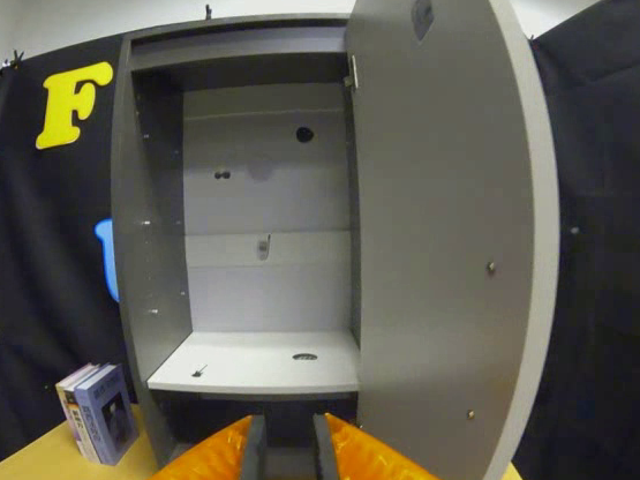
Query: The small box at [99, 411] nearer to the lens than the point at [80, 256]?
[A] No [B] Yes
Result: B
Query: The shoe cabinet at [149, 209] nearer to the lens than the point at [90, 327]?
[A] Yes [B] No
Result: A
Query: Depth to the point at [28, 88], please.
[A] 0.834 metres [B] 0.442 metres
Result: A
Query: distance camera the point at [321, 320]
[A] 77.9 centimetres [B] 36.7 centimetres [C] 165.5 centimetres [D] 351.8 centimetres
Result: A
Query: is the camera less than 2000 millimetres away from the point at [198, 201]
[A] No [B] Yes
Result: B
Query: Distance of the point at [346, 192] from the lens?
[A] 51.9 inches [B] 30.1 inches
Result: B
